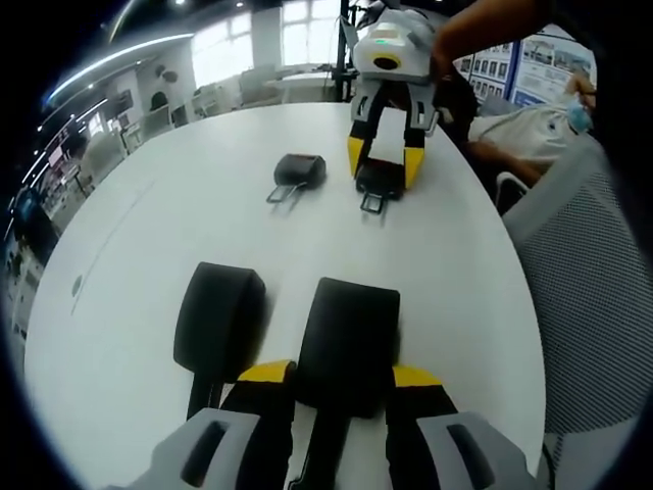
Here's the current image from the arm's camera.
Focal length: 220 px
Prompt: depth from camera for the spot at pixel (325, 140)
Response: roughly 319 mm

Prompt: depth from camera for the spot at pixel (457, 248)
Response: roughly 178 mm

Prompt: depth from camera for the spot at pixel (454, 336)
Response: roughly 129 mm

